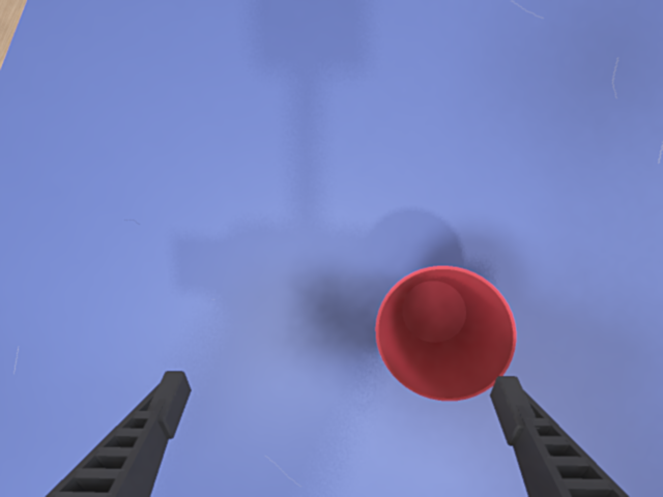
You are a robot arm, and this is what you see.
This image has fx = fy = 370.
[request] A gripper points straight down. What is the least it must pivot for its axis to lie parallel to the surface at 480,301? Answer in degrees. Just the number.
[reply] 12
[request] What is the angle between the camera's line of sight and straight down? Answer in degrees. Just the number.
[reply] 11
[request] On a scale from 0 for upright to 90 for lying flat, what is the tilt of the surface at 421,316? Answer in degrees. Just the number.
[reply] 90
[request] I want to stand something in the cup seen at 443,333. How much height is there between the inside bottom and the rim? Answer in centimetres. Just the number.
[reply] 4.9
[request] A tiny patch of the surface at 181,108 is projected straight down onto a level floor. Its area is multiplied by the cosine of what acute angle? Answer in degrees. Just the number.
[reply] 0
